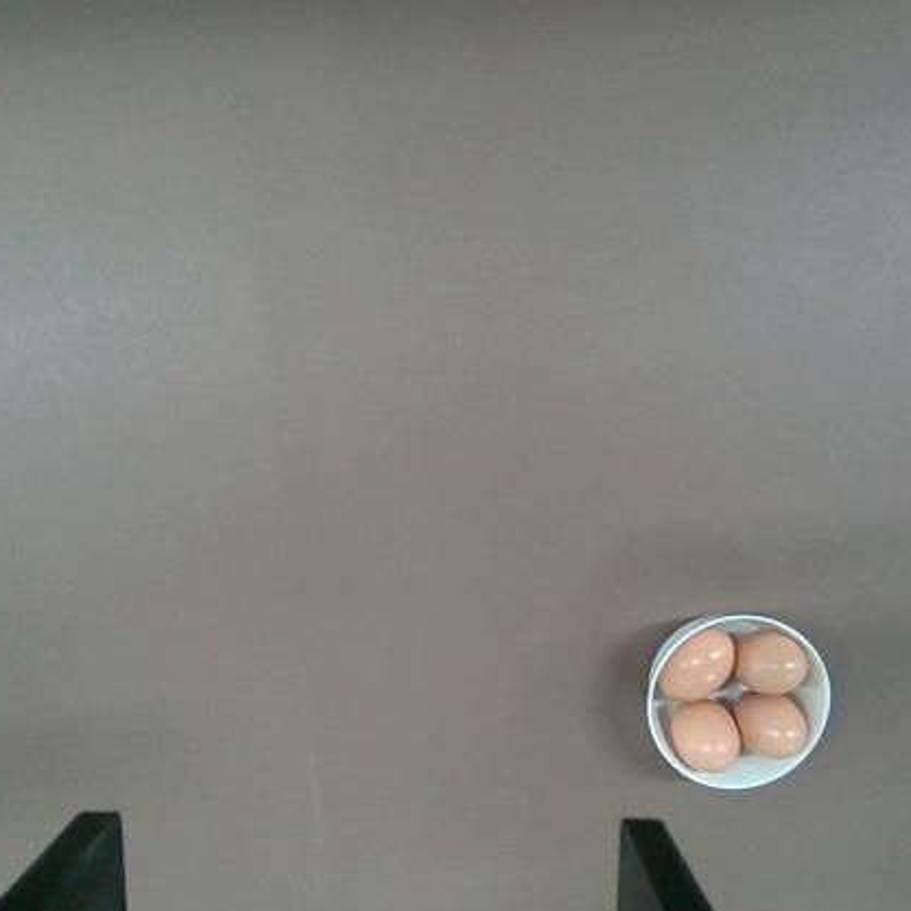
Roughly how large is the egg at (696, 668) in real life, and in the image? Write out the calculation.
Actual size ≈ 5.5 cm
Edge pixels: (662, 692), (732, 644)
Apparent size = √((732 − 662)² + (692 − 644)²) = 85 px
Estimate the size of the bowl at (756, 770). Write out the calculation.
Actual size ≈ 11.5 cm
Edge pixels: (647, 702), (829, 702)
Apparent size = 829 − 647 = 182 px
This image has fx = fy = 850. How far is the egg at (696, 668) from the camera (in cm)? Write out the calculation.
Depth = focal length × actual size ÷ apparent size = 850 × 5.5 ÷ 85 = 55.0 cm
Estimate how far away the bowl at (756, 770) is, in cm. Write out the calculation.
Depth = focal length × actual size ÷ apparent size = 850 × 11.5 ÷ 182 = 53.7 cm
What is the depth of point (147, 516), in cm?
57.7
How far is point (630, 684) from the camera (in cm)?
59.1
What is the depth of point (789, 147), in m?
0.531
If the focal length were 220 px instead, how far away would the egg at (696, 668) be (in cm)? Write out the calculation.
Depth = focal length × actual size ÷ apparent size = 220 × 5.5 ÷ 85 = 14.2 cm
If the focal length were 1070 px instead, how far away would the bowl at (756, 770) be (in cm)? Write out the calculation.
Depth = focal length × actual size ÷ apparent size = 1070 × 11.5 ÷ 182 = 67.6 cm
